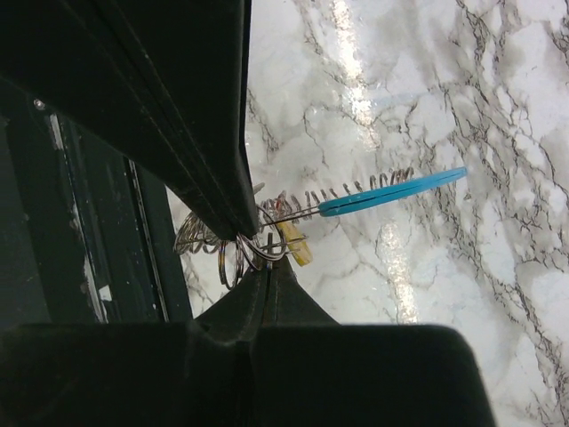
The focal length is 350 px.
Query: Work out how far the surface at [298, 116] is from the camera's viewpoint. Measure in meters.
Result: 0.321 m.
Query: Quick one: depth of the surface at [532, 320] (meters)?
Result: I'd say 0.305 m.
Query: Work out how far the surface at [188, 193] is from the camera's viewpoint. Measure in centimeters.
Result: Around 8.2 cm.
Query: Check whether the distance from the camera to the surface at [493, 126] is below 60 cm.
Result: Yep.
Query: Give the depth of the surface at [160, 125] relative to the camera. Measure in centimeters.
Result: Its depth is about 6.3 cm.
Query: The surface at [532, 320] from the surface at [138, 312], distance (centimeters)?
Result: I get 37.5 cm.
